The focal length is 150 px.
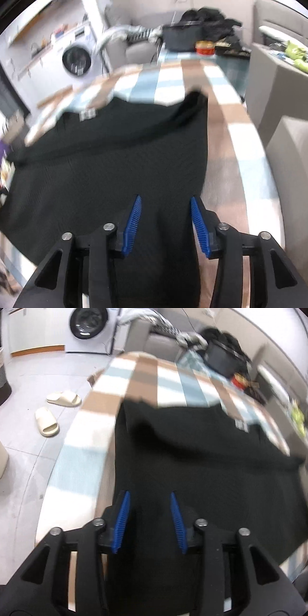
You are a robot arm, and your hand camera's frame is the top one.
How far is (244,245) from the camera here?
2.13 inches

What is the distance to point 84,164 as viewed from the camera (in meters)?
0.215

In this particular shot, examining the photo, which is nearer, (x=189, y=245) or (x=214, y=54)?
(x=189, y=245)

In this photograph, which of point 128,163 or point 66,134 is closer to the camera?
point 128,163

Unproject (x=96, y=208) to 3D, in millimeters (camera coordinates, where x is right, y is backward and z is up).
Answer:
(-73, -164, -67)

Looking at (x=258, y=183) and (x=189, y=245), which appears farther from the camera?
(x=258, y=183)

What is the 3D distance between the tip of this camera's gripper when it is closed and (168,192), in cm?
2.6

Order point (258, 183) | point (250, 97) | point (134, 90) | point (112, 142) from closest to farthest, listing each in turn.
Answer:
point (258, 183)
point (112, 142)
point (134, 90)
point (250, 97)

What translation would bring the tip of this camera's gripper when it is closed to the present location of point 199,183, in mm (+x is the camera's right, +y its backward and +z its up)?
(40, -27, 13)

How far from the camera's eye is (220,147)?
0.664 feet

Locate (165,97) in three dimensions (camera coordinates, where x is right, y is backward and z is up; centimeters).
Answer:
(2.4, -31.2, 12.9)

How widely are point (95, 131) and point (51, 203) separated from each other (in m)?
0.149

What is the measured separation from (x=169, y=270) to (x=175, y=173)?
106 millimetres

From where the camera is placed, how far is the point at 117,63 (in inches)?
61.17

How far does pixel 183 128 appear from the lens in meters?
0.206

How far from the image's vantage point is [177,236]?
119 mm

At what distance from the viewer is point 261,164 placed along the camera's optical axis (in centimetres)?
16.9

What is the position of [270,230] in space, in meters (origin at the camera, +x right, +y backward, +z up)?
(0.142, -0.115, -0.091)

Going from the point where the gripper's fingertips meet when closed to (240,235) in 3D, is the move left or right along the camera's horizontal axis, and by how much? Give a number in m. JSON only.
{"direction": "right", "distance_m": 0.037}

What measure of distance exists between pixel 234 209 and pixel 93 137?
24.9cm

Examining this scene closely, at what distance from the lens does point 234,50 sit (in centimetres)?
70.6

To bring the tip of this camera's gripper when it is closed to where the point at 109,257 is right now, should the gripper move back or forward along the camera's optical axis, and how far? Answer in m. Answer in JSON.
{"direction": "back", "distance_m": 0.074}

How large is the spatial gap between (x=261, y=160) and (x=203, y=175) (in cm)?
10.3

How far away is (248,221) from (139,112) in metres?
0.244

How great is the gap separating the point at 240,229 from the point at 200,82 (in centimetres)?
33.5

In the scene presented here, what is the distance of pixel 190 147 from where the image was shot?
0.601 feet

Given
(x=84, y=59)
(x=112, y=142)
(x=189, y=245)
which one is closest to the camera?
(x=189, y=245)
